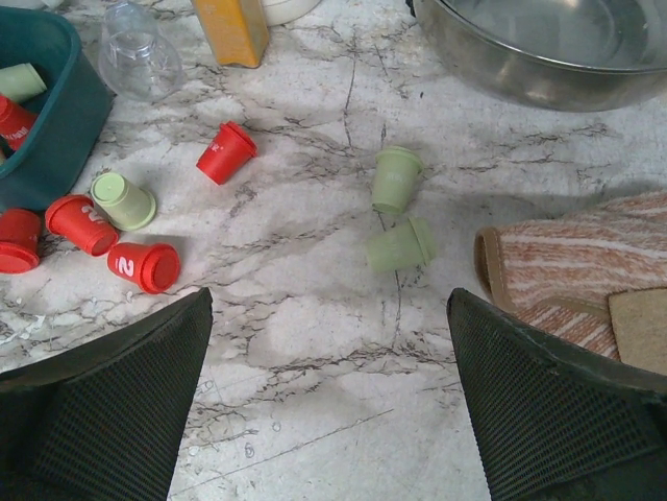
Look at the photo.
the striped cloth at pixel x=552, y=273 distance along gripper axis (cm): 6
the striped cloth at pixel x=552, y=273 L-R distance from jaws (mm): 127 to the right
